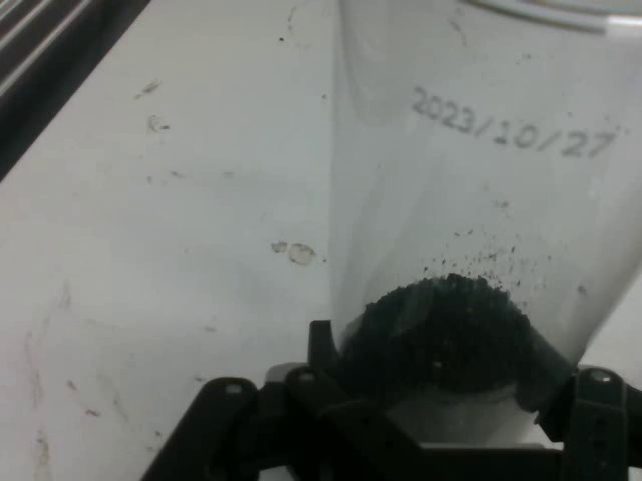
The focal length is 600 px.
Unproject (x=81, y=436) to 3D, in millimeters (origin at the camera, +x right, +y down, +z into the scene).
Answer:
(-85, 70, 217)

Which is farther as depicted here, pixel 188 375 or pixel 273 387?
pixel 188 375

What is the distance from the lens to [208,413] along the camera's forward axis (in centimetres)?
11.8

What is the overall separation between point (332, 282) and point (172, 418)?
90mm

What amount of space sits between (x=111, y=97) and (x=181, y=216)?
0.114 m

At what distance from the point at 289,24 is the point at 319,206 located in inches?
7.32

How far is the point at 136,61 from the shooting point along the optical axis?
0.390 metres

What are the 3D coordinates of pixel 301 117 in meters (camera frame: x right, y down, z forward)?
(-0.012, -0.071, 0.353)

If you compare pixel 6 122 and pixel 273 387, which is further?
pixel 6 122

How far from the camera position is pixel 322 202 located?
0.997ft

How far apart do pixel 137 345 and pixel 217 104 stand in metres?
0.169

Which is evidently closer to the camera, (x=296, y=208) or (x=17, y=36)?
(x=296, y=208)

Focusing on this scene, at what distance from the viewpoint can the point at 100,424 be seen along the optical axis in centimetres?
22.0

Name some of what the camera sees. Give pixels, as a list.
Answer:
- jar (482, 200)

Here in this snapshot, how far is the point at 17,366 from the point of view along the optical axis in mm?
236

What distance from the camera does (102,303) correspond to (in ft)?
0.846

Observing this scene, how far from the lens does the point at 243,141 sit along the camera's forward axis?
336 mm

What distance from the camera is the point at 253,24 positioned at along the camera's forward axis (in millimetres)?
427
